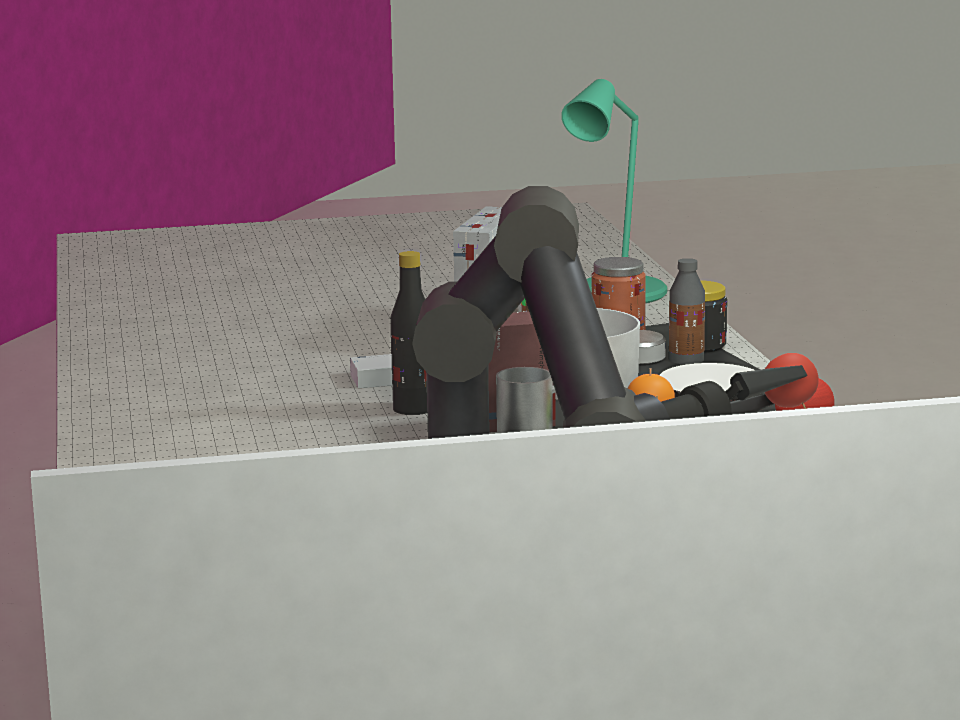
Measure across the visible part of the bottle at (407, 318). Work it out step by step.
Actual span ≈ 23.6 cm
Opposite edges: (406, 251), (409, 414)
Apparent span = √((409 - 406)² + (414 - 251)²) = 163 px
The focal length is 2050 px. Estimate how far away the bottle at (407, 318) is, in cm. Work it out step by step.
Depth = focal length · actual span / apparent span = 2050 · 23.6 / 163 = 296.8 cm
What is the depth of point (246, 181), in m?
7.01
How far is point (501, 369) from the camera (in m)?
2.84
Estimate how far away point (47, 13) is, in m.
5.83
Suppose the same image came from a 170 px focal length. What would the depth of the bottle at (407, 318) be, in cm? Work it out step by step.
Depth = focal length · actual span / apparent span = 170 · 23.6 / 163 = 24.6 cm
